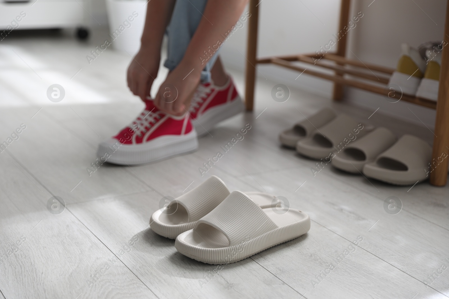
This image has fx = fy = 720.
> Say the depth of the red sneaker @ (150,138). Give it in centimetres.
~169.4 centimetres.
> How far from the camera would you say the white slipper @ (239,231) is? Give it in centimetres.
~129.1 centimetres.
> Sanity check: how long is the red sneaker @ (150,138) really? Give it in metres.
~0.238 metres.
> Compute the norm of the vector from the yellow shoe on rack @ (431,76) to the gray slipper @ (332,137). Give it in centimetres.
~27.1 centimetres.
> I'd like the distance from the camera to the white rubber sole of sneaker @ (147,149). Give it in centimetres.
~168.5 centimetres.
